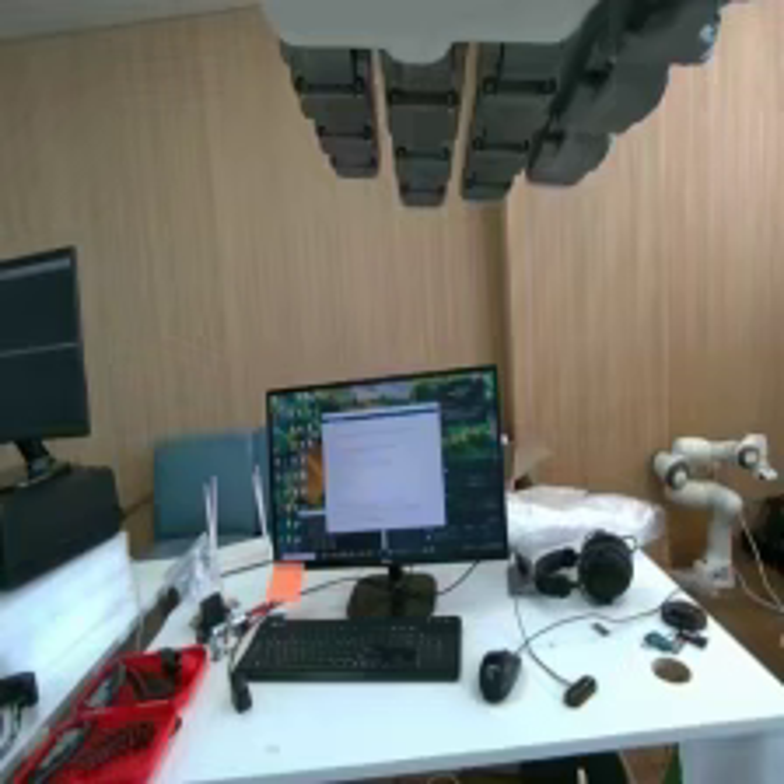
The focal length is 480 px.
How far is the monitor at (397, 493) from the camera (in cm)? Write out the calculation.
Physical span ≈ 53.0 cm
Edge pixels: (274, 501), (501, 488)
Span in the image = sqrt((501 - 274)^2 + (501 - 488)^2) = 227 px
Depth = focal length * physical span / span in the image = 480 * 53.0 / 227 = 112.1 cm
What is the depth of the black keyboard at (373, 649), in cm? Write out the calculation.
Physical span ≈ 43.3 cm
Edge pixels: (250, 649), (460, 649)
Span in the image = 460 - 250 = 210 px
Depth = focal length * physical span / span in the image = 480 * 43.3 / 210 = 99.0 cm
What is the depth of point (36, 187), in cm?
283.4
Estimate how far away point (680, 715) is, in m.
0.74
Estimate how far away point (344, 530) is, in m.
1.11
